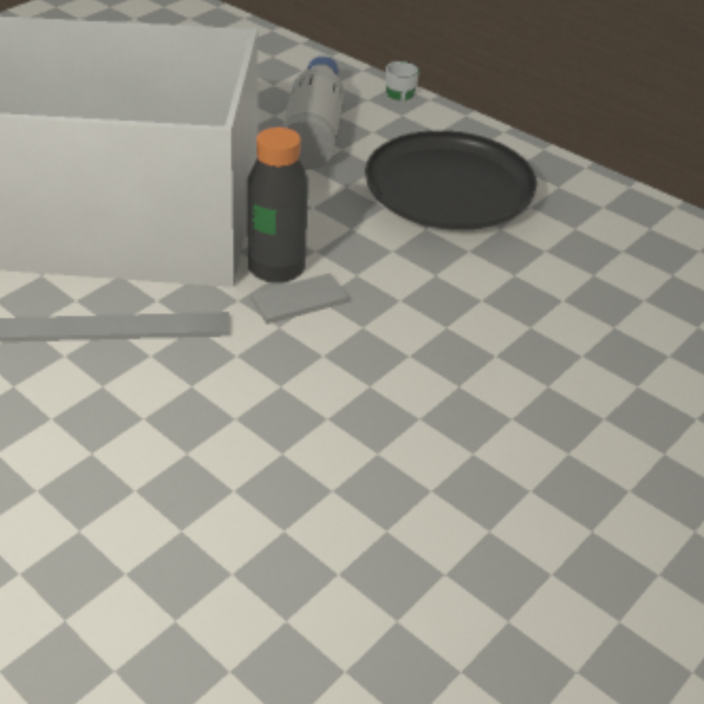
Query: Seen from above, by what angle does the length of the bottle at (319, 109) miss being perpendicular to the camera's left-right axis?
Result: about 2 degrees
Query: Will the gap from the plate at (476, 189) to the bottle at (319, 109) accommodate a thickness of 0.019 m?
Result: yes
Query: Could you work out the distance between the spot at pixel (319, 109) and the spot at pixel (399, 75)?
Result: about 0.153 m
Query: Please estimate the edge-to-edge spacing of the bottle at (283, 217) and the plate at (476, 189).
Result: about 0.084 m
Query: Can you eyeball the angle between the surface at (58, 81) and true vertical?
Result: about 0 degrees
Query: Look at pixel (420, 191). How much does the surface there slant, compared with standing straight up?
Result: about 90 degrees
